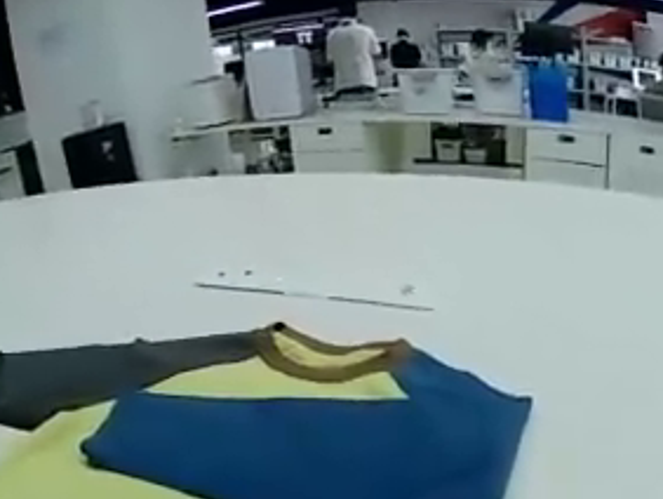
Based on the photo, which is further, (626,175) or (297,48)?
(297,48)

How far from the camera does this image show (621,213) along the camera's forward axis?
77.2cm

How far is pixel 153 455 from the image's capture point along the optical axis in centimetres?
30.1

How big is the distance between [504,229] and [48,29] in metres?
3.357

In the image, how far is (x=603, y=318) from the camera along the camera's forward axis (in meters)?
0.451

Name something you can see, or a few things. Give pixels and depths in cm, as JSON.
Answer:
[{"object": "grey sleeve", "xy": [92, 373], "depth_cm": 40.7}, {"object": "blue sleeve", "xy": [327, 450], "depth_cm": 30.5}, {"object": "table", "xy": [633, 274], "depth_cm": 54.3}, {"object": "thin pale strip", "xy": [316, 293], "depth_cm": 54.3}]

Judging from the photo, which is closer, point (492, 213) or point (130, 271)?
point (130, 271)

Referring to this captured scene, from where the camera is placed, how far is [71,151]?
2.663 m

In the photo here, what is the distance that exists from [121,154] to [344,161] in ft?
4.304

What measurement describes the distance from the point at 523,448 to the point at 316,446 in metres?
0.144

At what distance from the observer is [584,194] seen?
2.882ft

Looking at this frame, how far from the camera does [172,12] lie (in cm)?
311.1

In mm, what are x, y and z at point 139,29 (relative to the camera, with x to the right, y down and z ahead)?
(-1153, -1482, 2836)

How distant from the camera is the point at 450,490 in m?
0.262

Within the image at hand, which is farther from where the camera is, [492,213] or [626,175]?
[626,175]

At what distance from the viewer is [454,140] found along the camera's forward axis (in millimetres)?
4637

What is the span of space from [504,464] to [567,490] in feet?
0.153

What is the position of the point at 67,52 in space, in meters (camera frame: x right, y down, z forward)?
(-1.667, -1.396, 2.799)
